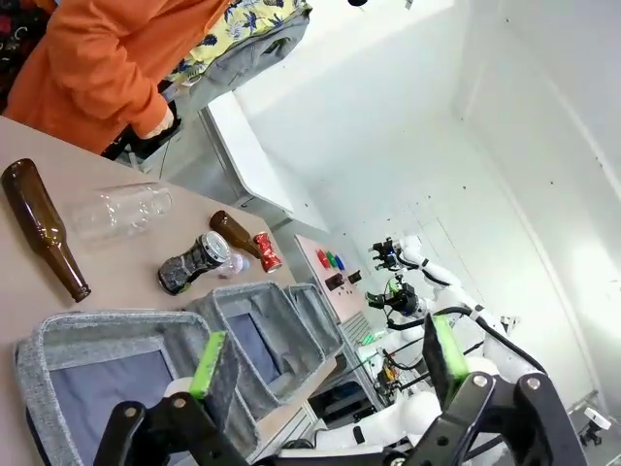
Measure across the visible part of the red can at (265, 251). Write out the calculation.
Actual size ≈ 12.5 cm
Edge pixels: (257, 234), (275, 271)
Apparent size = sqrt((275 - 257)^2 + (271 - 234)^2) = 41 px
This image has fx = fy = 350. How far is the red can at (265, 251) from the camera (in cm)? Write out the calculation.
Depth = focal length * actual size / apparent size = 350 * 12.5 / 41 = 106.7 cm
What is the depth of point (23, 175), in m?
0.32
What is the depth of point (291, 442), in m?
0.85
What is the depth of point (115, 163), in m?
0.60
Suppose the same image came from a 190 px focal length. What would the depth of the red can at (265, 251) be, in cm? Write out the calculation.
Depth = focal length * actual size / apparent size = 190 * 12.5 / 41 = 57.9 cm
